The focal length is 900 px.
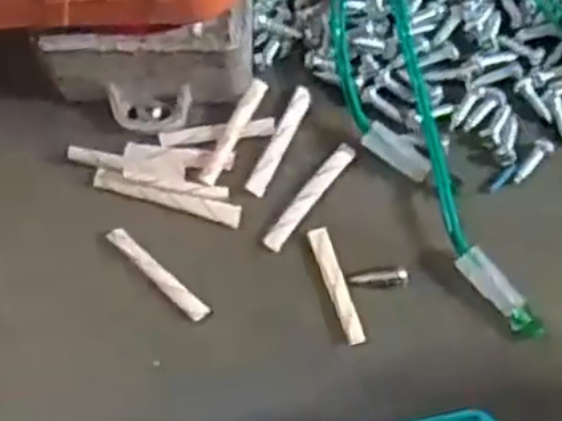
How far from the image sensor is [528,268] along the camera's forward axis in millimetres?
226

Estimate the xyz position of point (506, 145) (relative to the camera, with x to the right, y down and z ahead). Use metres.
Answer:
(0.057, -0.016, 0.231)

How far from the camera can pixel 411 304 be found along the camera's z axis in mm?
221

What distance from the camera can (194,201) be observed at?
226mm

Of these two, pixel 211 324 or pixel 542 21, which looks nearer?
pixel 211 324

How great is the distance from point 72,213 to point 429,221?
0.09 m

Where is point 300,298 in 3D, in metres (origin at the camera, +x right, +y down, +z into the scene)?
(0.005, 0.021, 0.222)

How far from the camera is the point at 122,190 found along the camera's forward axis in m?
0.23

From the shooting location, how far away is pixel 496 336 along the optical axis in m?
0.22

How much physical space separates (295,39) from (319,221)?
0.161 ft

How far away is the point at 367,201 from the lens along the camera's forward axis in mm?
229

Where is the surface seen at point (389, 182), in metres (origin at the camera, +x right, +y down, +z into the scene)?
(0.027, -0.007, 0.231)

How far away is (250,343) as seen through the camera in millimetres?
217

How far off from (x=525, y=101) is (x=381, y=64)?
38 mm

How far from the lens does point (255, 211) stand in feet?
0.75

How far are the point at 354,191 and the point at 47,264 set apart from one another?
3.14 inches

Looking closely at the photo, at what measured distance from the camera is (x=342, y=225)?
0.23 meters

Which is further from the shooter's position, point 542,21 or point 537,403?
point 542,21

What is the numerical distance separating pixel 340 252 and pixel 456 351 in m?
0.04

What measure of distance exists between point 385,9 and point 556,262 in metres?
0.08
